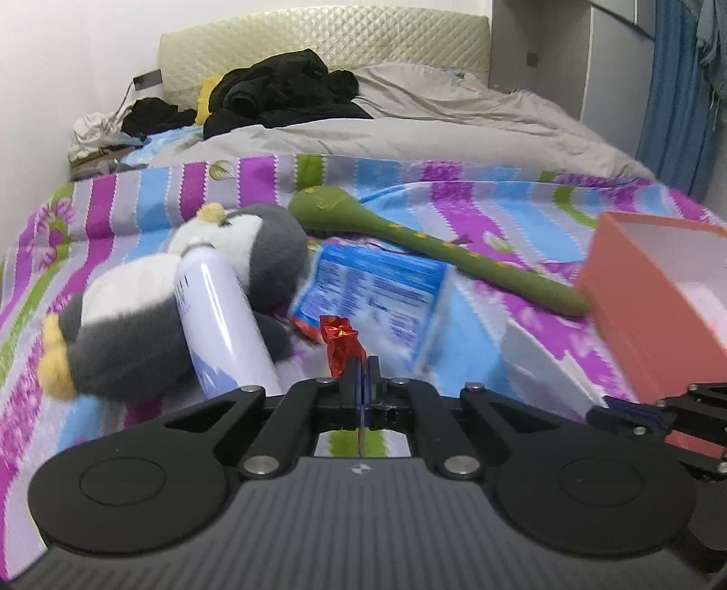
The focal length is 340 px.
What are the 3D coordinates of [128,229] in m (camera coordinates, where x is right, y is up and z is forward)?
(-0.424, 0.102, 0.507)

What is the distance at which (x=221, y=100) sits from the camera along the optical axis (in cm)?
86.3

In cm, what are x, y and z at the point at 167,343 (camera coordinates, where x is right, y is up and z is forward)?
(-15.8, -4.7, 24.1)

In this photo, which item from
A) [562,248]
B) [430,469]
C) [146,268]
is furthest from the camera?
[562,248]

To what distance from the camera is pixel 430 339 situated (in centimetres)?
28.7

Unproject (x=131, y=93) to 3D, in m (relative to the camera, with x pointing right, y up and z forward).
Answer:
(-1.294, 1.075, 1.343)

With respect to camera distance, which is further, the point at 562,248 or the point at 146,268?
the point at 562,248

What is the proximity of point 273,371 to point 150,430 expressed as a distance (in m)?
0.181

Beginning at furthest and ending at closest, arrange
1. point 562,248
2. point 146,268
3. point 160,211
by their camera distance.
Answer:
point 160,211 > point 562,248 > point 146,268

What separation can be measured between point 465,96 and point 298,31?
1.086 m

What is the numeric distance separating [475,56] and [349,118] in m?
1.360

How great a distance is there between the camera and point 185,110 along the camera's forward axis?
1.350m

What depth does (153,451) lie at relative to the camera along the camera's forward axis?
0.055 meters

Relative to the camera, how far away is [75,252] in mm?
480

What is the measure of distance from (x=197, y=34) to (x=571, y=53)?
2081mm

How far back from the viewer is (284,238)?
0.337 metres

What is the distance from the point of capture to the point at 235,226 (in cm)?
32.5

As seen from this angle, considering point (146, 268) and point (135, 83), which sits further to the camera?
point (135, 83)

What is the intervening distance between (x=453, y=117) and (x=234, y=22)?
1319 mm

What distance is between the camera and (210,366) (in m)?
0.219

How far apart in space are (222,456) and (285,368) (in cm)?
25.6

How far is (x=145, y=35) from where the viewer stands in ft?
3.876

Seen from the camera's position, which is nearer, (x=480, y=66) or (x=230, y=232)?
(x=230, y=232)
